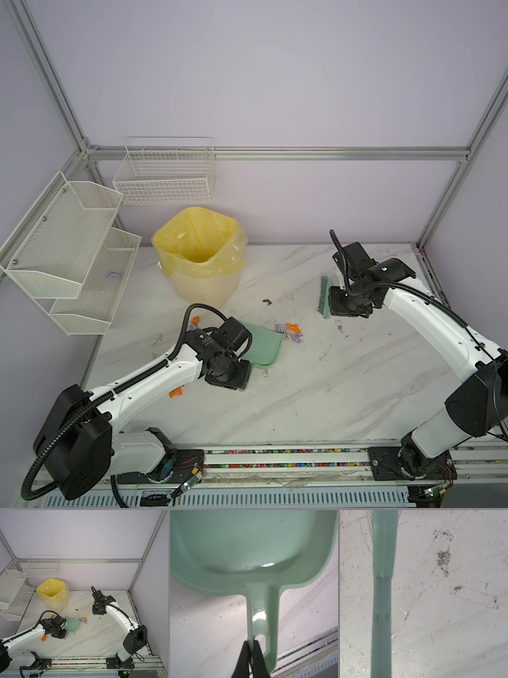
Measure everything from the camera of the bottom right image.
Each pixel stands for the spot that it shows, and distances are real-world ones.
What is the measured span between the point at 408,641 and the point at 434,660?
3.7cm

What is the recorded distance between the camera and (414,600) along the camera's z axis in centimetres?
27.2

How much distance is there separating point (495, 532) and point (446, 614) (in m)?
0.101

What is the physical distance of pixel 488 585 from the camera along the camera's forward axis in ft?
0.904

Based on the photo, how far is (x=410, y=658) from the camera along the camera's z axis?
28.5 centimetres

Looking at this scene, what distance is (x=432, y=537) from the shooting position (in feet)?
0.855

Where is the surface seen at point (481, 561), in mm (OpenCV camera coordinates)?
(60, -35, 270)

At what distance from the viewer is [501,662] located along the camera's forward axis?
29.3cm

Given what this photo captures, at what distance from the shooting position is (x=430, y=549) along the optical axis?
0.862ft

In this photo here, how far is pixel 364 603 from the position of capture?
0.880 ft

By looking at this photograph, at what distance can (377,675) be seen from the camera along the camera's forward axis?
0.280 ft

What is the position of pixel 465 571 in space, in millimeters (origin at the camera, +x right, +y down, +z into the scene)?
(43, -25, 271)

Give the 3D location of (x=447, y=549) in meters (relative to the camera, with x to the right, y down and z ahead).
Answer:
(0.024, -0.048, 0.265)

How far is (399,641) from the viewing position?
280 millimetres
